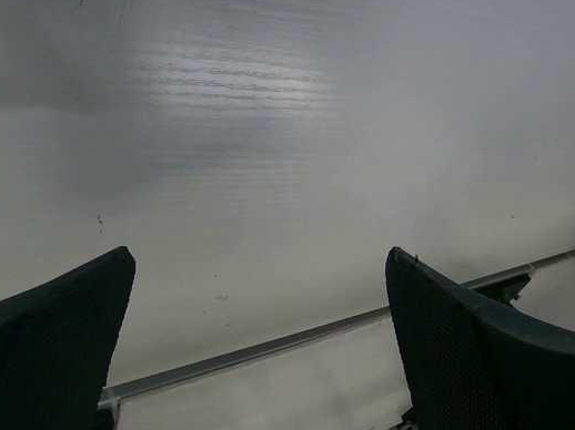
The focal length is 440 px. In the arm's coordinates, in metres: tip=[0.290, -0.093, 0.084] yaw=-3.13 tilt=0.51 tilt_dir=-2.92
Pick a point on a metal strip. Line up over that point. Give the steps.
Metal strip: at (147, 384)
Spot straight below the gripper: (183, 138)
Gap right in the picture ≈ -0.059 m
Gap up in the picture ≈ -0.212 m
Picture right, in the arm's axes = (cos(yaw), sin(yaw)) = (cos(-3.13), sin(-3.13)) = (-1.000, -0.012)
Picture up, in the arm's axes = (-sin(yaw), cos(yaw)) = (0.012, -1.000)
Move = gap right * picture right + gap up * picture up = -0.059 * (-1.000, -0.012) + (-0.212) * (0.012, -1.000) = (0.056, 0.213) m
Target = tip + move = (0.290, -0.093) + (0.056, 0.213) = (0.346, 0.120) m
Length of the move = sqrt(0.056^2 + 0.213^2) = 0.220 m
Lined up to begin with (within 0.02 m)? 0.220 >= 0.02, so no
